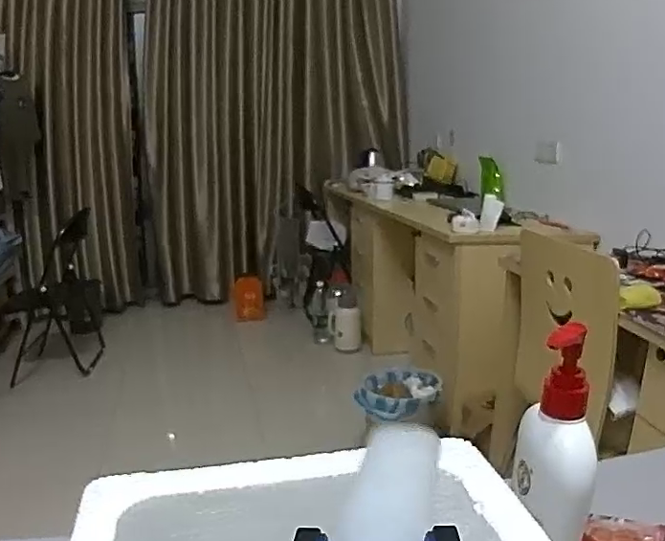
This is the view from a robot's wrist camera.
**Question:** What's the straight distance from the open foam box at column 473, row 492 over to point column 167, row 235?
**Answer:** The distance from the open foam box at column 473, row 492 to point column 167, row 235 is 3.57 m.

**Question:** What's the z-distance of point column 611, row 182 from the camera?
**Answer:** From the lens, point column 611, row 182 is about 1.84 m away.

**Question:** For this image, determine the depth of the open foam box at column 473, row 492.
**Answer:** The open foam box at column 473, row 492 lies at roughly 0.22 m from the camera.

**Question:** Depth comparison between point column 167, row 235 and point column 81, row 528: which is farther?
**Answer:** Comparing how far point column 167, row 235 and point column 81, row 528 are from the camera, the farther is point column 167, row 235.

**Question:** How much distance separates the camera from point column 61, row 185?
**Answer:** The distance from the camera to point column 61, row 185 comes out to 3.39 m.

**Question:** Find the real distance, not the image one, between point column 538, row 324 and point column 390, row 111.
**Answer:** The Euclidean distance from point column 538, row 324 to point column 390, row 111 measures 2.70 m.

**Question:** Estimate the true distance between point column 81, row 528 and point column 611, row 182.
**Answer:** Straight-line distance, point column 81, row 528 to point column 611, row 182: 1.99 m.

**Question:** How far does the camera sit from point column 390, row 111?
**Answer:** The depth of point column 390, row 111 is 3.73 m.

